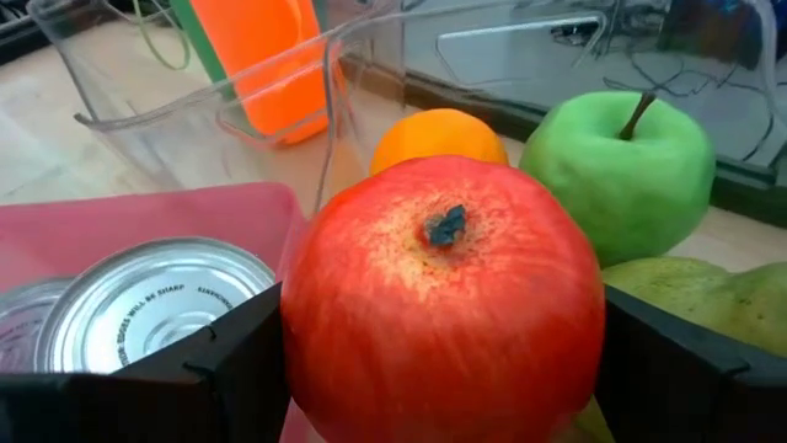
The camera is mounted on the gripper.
<question>Suppose the arm on whichever side of the frame is closer handles the green apple. Is that the left-side arm?</question>
<answer>no</answer>
<question>In the image, which direction should the green apple be nudged to increase its distance from the red pomegranate, left or right?</question>
<answer>right</answer>
<question>By the rule that equal-sized things look smaller with distance, which of two equal-sized objects at these positions would seem largest, the red pomegranate or the green apple?</question>
<answer>the red pomegranate</answer>
<question>If a scanner read this picture from top to bottom, which of the red pomegranate or the green apple would get scanned last?</question>
<answer>the red pomegranate</answer>
